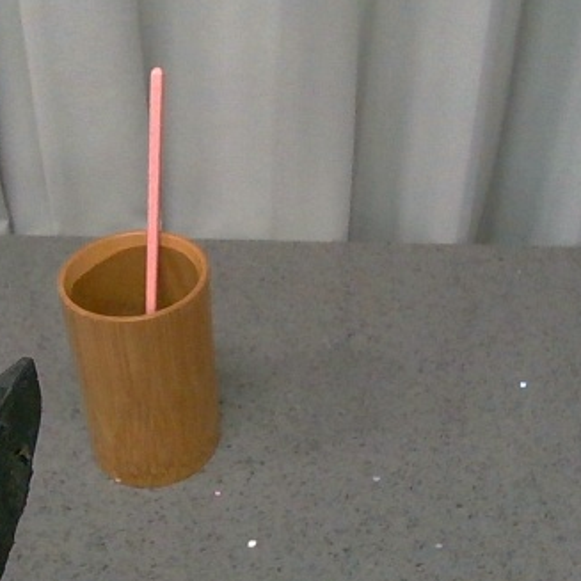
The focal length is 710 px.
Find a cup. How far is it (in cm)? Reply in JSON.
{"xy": [148, 382], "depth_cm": 37.3}
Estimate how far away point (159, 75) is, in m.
0.407
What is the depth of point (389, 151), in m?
0.645
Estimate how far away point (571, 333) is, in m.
0.540
